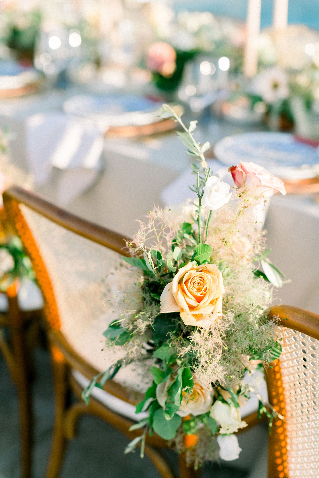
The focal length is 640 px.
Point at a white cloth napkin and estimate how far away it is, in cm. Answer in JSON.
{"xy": [63, 151], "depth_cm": 154.5}
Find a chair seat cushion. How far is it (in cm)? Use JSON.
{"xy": [137, 417], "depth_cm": 122.6}
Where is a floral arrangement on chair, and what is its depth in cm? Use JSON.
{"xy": [200, 308], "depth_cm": 90.7}
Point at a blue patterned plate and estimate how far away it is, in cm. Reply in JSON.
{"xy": [114, 109], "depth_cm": 170.5}
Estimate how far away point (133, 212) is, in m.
1.549
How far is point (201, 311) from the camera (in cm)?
90.4
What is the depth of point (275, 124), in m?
1.618
